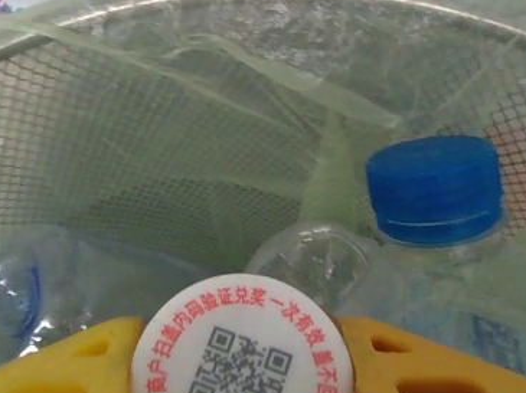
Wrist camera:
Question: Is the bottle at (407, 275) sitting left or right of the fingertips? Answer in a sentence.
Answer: In the photo, the bottle at (407, 275) is found to the right of the gripper.

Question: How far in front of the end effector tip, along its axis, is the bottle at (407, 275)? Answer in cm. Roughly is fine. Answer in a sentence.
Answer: The forward distance from the fingertips along the gripper's pointing direction to the bottle at (407, 275) is 5 centimetres.

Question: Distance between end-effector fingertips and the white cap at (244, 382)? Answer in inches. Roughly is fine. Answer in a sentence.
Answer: The white cap at (244, 382) lies roughly 1 inch from the fingertips.

